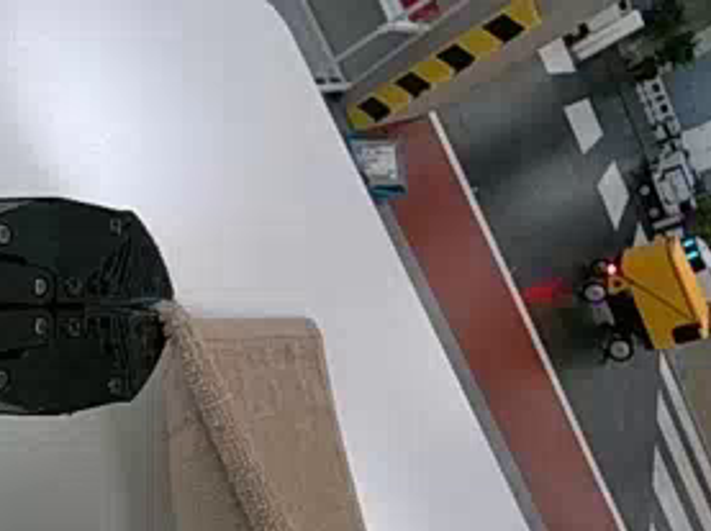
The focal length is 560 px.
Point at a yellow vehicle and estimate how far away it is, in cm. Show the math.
Position in the image: (642, 283)
Endpoints: (626, 252), (664, 347)
Span in pixels = √((664 - 626)² + (347 - 252)²) = 102 px
Real span ≈ 75.7 cm
Distance from the camera = focal length · real span / span in pixels = 560 · 75.7 / 102 = 415.6 cm
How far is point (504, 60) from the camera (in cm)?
232.2
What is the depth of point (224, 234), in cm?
42.3
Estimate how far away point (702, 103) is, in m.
11.308
